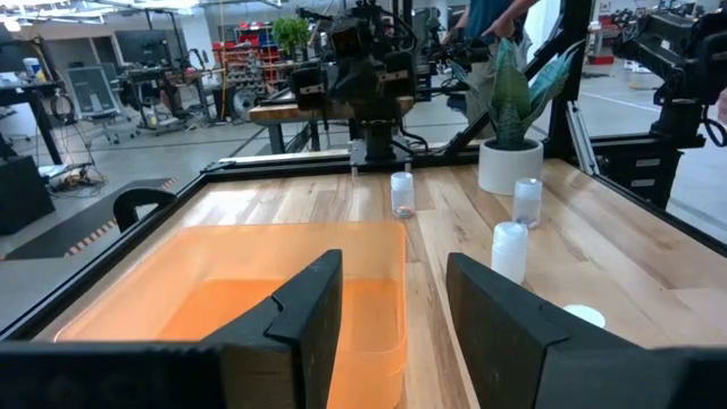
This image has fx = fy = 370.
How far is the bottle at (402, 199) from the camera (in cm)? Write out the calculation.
Physical span ≈ 6.8 cm
Edge pixels: (402, 172), (402, 217)
Span in the image = 217 − 172 = 45 px
Distance from the camera = focal length × physical span ÷ span in the image = 370 × 6.8 ÷ 45 = 55.9 cm
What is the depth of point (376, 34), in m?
0.56
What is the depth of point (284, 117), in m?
1.61
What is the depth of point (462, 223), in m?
0.52
